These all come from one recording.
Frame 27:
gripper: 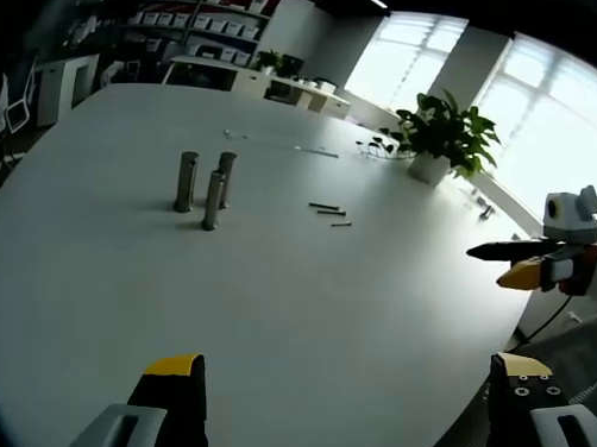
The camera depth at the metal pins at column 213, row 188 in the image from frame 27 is 23.8 cm.
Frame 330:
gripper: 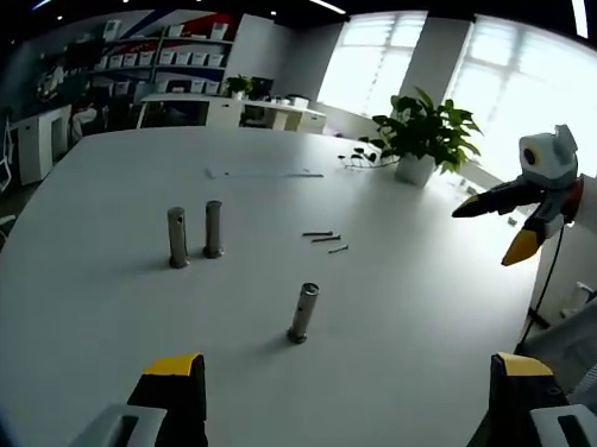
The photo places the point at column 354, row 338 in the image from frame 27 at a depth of 20.8 cm.
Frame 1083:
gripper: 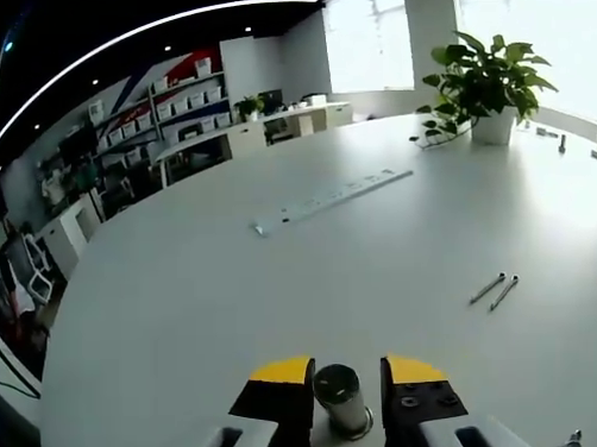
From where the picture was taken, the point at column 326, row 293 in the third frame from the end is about 24.4 cm away.
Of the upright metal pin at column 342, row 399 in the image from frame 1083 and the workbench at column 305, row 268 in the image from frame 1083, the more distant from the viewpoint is the workbench.
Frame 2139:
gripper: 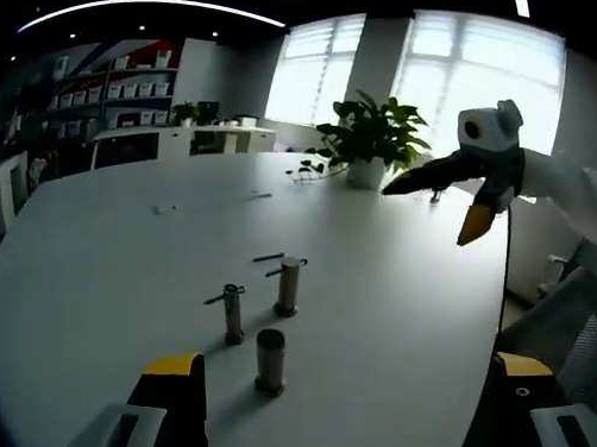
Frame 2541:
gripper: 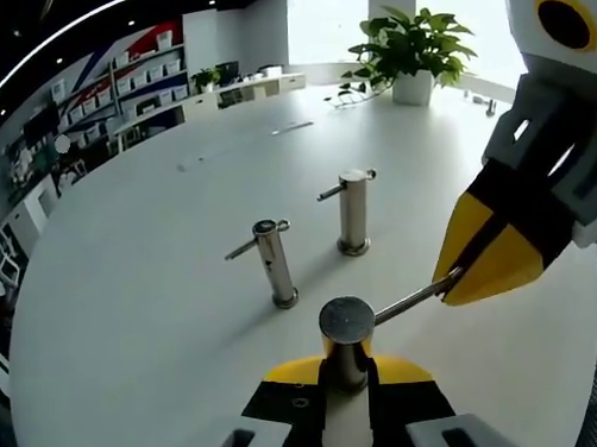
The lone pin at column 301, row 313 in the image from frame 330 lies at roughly 19.6 cm from the camera.
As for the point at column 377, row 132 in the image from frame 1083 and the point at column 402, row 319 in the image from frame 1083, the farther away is the point at column 377, row 132 in the image from frame 1083.
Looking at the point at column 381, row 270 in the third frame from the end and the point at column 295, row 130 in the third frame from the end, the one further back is the point at column 295, row 130 in the third frame from the end.
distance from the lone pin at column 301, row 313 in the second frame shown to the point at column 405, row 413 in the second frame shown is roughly 12.8 cm
